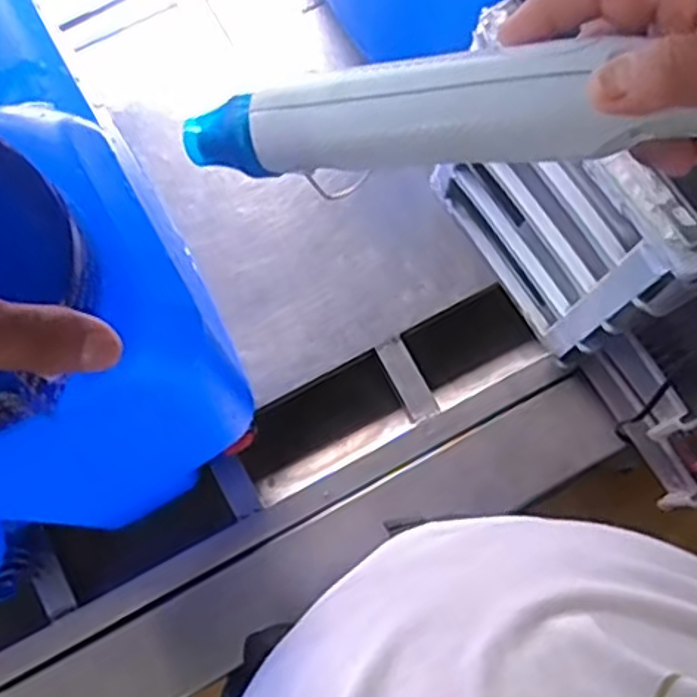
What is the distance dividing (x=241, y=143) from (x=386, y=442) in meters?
0.41

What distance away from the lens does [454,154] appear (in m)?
0.34

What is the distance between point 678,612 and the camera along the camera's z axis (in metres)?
0.31

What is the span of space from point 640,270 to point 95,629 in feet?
1.63

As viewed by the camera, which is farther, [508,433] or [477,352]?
[477,352]

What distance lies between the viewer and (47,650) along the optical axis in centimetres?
65.6

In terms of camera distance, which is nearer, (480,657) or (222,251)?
(480,657)

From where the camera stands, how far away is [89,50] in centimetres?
81.7

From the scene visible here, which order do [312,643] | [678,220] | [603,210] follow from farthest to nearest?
[603,210] → [678,220] → [312,643]

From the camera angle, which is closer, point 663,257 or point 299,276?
point 663,257

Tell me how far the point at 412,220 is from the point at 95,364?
1.677 ft

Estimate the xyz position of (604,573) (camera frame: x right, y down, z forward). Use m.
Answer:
(0.103, 0.091, 0.331)

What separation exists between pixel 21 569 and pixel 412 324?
1.246ft

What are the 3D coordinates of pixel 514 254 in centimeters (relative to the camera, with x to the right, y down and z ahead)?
(14.0, -7.9, 69.5)

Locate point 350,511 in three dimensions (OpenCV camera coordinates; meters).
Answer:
(0.002, 0.140, 0.705)

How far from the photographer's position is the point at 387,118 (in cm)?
33.1

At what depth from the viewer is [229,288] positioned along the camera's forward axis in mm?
747

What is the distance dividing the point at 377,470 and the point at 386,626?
0.37 m

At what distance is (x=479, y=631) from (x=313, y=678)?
0.248 ft

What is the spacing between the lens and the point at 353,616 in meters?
0.36

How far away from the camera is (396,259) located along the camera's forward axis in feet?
2.47

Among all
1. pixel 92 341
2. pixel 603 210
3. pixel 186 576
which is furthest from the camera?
pixel 186 576

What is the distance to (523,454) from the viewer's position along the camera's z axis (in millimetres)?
713
